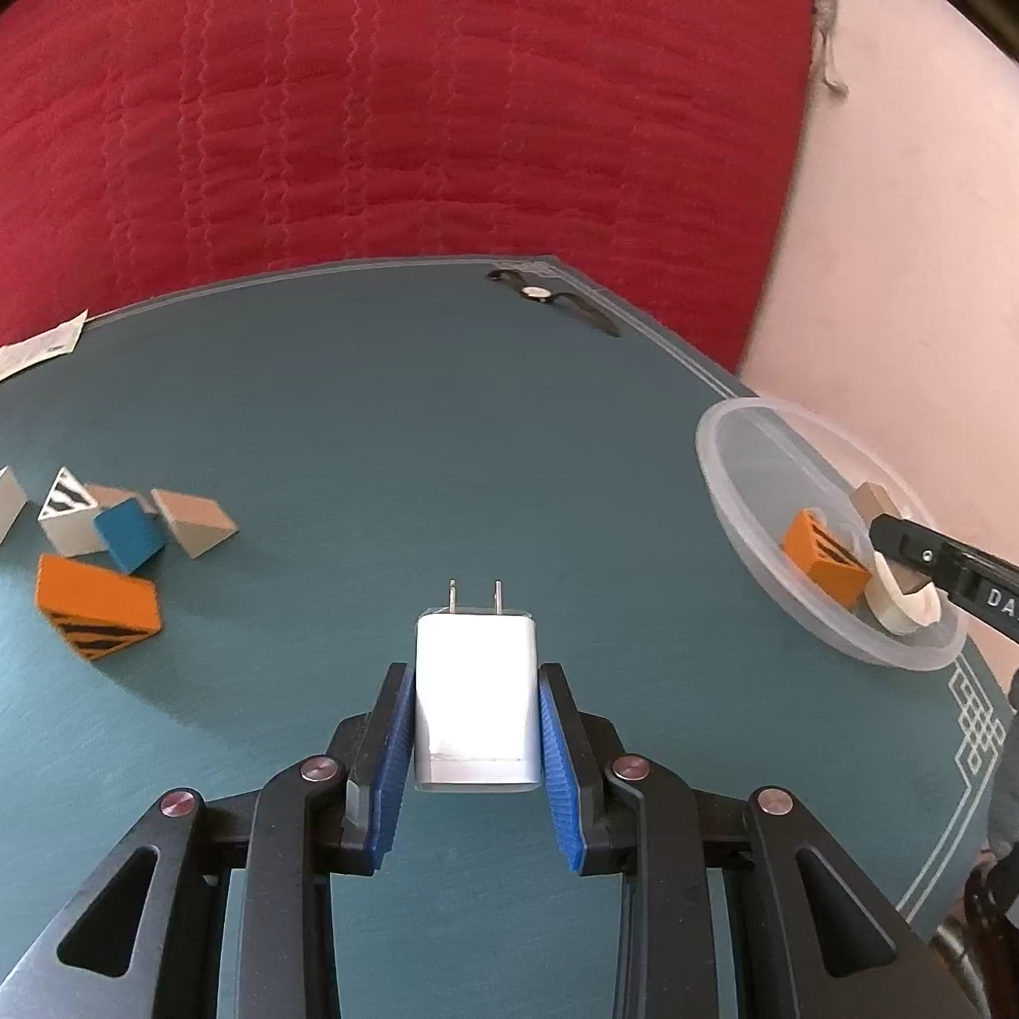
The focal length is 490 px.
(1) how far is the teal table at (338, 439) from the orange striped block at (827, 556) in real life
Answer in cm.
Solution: Around 27.6 centimeters, point to point.
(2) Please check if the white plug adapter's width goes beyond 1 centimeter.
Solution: Yes.
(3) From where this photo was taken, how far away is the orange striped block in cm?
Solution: The depth is 20.3 centimeters.
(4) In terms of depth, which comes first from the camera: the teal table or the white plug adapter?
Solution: It looks like the white plug adapter is nearer.
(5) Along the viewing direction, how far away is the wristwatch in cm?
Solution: Looks like 45.1 centimeters.
